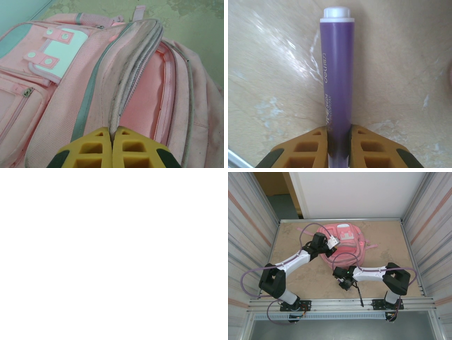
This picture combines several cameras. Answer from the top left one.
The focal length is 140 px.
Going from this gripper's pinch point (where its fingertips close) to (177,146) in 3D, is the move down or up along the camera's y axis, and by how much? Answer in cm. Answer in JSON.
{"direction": "down", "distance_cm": 3.3}

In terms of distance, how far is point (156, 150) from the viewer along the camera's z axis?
0.062m

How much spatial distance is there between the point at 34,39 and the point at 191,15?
370 millimetres

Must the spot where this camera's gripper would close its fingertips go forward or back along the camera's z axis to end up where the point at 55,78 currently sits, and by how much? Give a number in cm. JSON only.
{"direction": "forward", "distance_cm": 11.9}

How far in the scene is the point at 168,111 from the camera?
0.519 feet

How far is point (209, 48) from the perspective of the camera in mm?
290

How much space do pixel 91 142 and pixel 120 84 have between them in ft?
0.141

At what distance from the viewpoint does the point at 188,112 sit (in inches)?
6.22

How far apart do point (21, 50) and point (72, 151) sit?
0.260 m

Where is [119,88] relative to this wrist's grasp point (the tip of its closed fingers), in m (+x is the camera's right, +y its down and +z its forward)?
(0.006, -0.030, 0.002)

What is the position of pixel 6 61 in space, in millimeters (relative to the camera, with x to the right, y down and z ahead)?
(-189, -39, 244)

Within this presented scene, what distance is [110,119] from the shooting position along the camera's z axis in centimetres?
8.7

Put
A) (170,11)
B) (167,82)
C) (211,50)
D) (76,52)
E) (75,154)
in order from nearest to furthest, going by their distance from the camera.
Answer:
(75,154), (167,82), (76,52), (211,50), (170,11)

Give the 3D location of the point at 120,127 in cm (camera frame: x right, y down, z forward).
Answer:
(0.6, 2.8, 8.7)

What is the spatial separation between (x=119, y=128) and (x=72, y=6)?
44.5cm

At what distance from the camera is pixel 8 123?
190mm

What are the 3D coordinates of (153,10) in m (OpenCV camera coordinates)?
(0.116, -0.195, 0.364)

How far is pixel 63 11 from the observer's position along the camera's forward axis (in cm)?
41.5

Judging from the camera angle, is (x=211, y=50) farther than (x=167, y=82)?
Yes

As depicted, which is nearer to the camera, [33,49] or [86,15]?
[33,49]

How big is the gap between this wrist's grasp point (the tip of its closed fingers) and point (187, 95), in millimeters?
118

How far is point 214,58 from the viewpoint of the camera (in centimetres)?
27.7

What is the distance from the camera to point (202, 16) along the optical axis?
33.2 centimetres

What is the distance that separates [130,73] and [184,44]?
0.264 metres

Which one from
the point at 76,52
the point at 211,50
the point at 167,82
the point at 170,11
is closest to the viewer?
the point at 167,82

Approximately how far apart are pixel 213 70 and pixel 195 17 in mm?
153

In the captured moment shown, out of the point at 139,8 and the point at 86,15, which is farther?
the point at 139,8
